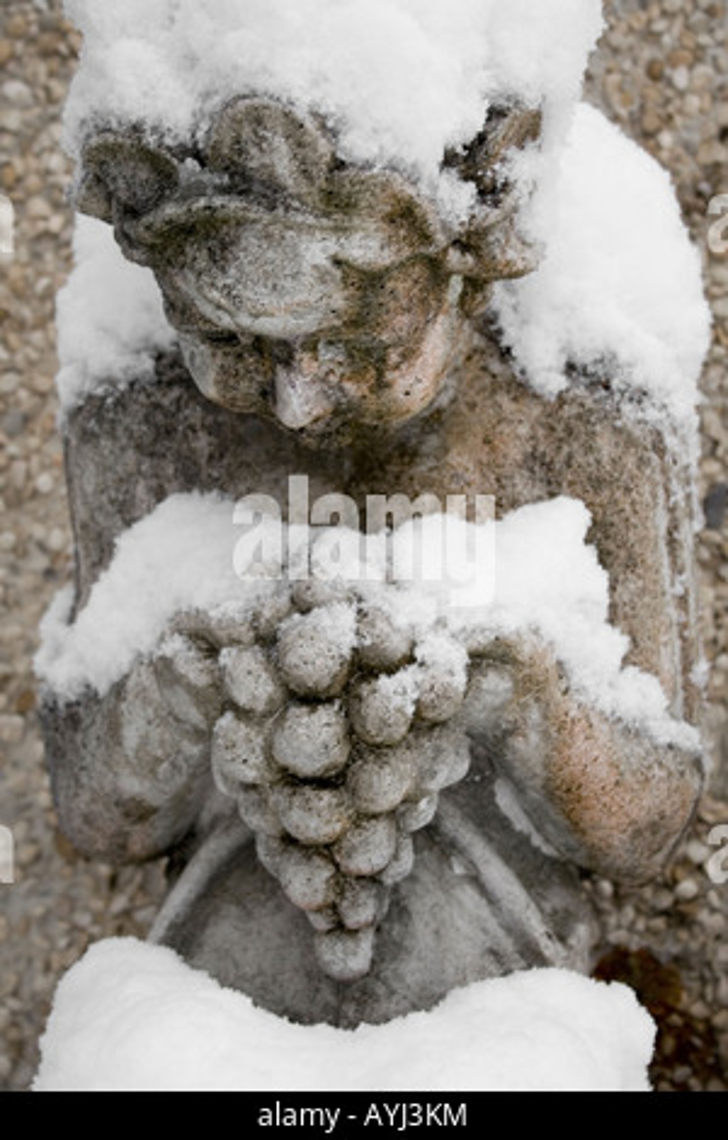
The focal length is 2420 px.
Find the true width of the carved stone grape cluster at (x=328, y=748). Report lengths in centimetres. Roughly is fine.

11 cm.

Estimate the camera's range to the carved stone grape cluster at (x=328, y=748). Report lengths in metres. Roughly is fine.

1.00 m.

